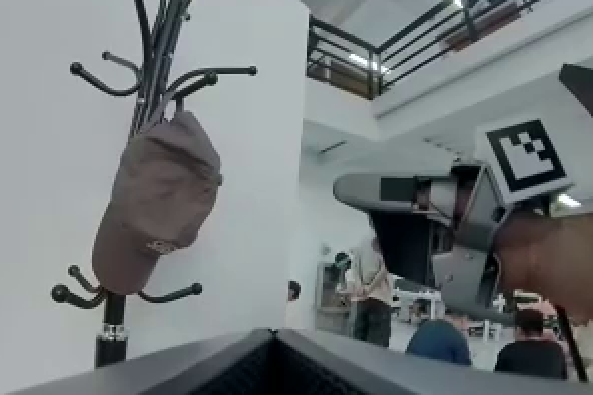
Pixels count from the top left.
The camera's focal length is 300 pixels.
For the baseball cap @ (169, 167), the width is 132 mm.
